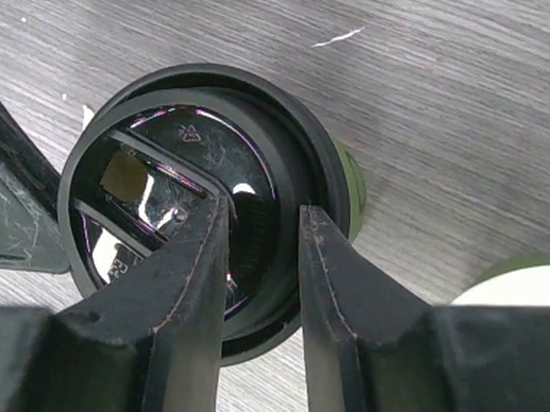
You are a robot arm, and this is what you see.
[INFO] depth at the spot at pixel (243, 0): 27.4 cm.
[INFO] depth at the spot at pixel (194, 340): 8.8 cm.
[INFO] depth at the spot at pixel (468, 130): 24.3 cm.
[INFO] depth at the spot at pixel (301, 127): 15.3 cm.
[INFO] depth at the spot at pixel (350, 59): 25.8 cm.
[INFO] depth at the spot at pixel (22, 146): 17.6 cm.
